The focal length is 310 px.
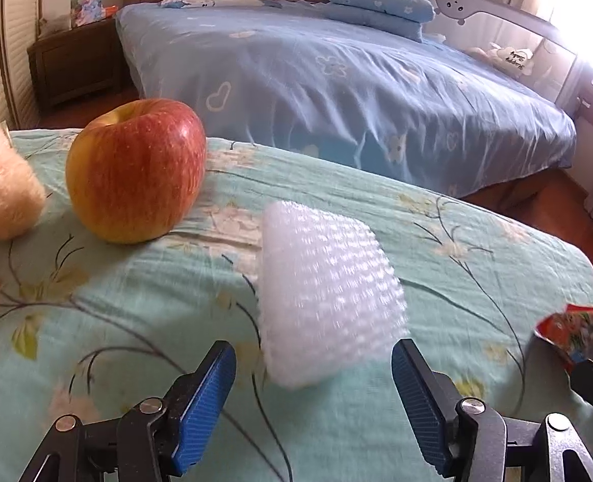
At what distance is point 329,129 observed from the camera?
0.327 metres

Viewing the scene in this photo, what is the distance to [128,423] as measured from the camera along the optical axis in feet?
0.211

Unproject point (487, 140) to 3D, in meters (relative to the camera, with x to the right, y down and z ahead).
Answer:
(0.377, -0.209, 0.526)

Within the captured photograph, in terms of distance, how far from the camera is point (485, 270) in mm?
206

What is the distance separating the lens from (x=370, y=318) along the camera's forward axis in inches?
4.66

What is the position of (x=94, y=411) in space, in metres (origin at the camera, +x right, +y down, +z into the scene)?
(-0.096, 0.076, 0.108)

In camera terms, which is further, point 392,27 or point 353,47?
point 392,27

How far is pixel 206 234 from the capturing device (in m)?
0.192

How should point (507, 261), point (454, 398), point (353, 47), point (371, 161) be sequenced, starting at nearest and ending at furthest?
point (454, 398) < point (507, 261) < point (371, 161) < point (353, 47)

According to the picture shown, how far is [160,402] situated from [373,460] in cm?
9.7

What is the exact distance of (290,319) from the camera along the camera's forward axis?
11.0cm

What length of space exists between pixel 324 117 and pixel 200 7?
1.525m

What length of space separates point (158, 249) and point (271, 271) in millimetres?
95

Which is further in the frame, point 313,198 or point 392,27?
point 392,27

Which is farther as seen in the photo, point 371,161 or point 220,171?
point 371,161

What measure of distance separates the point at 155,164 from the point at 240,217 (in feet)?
0.249

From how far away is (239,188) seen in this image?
0.743ft

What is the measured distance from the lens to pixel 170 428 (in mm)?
68

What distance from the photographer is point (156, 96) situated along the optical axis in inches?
15.09

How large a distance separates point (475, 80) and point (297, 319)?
0.691 m

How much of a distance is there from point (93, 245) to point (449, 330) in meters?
0.229

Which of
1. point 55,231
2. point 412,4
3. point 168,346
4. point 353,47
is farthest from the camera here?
point 412,4

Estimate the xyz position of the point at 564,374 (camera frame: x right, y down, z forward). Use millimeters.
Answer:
(190, 91, 147)
